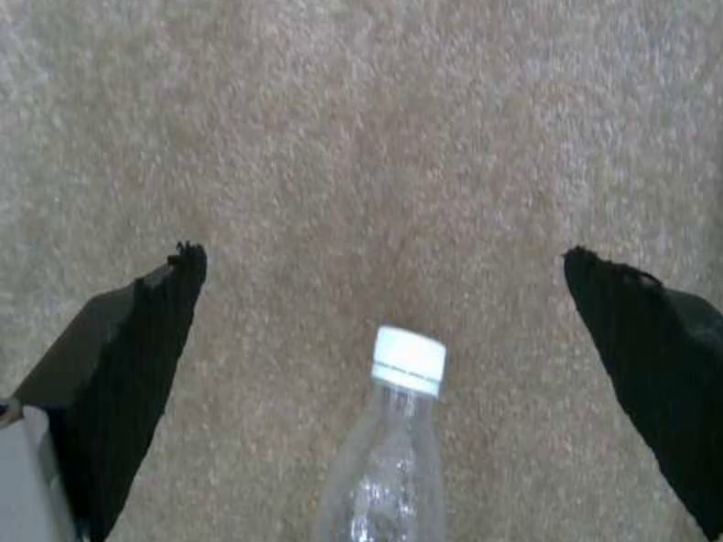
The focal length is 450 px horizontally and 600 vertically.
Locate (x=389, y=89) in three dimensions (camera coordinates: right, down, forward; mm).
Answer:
(14, -69, 225)

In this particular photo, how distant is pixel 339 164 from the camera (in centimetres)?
22.2

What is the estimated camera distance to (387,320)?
22.1 centimetres

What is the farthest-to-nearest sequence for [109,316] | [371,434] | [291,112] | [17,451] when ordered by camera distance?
1. [291,112]
2. [371,434]
3. [109,316]
4. [17,451]

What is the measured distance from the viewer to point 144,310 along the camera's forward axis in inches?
3.57

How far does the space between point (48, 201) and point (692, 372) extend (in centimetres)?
24.9

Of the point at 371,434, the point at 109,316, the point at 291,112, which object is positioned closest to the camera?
the point at 109,316

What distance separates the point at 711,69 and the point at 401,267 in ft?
0.618

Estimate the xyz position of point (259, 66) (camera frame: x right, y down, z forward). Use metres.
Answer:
(-0.051, -0.077, 0.220)

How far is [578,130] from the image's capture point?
0.234 meters

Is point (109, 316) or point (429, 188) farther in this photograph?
point (429, 188)

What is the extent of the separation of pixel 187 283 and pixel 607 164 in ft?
0.713

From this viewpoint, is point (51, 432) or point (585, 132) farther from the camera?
point (585, 132)

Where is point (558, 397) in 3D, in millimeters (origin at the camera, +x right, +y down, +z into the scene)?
(100, 48, 227)

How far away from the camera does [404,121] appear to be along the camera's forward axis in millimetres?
226

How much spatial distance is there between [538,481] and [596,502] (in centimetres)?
3.1

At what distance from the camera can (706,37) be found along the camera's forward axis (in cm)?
24.2

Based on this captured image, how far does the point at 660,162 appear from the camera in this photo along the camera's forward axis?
0.778 ft

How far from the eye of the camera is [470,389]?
22.4cm

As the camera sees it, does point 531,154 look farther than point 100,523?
Yes

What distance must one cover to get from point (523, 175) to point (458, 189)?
35mm

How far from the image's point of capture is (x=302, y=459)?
0.706ft

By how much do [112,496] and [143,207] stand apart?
157 mm
